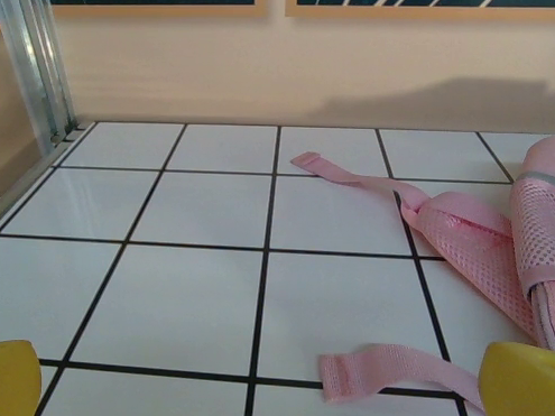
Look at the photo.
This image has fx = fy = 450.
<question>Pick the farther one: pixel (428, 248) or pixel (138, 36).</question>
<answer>pixel (138, 36)</answer>
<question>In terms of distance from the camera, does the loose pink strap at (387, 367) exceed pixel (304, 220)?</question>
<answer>nope</answer>
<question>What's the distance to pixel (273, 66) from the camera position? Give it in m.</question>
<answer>0.465 meters</answer>
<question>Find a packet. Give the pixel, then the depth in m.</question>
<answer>packet not visible</answer>
